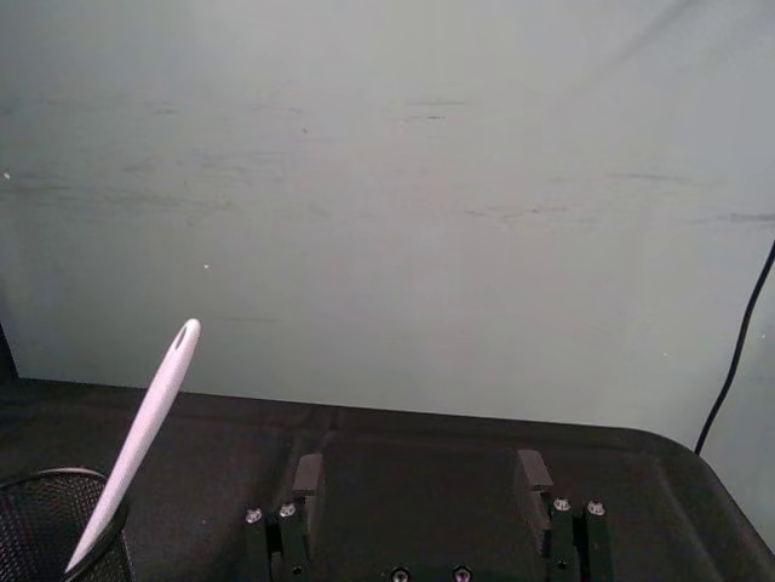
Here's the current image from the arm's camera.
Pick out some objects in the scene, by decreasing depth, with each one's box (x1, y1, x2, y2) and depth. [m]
1. black mesh cup: [0, 468, 134, 582]; 0.240 m
2. white plastic handle utensil: [65, 319, 201, 572]; 0.212 m

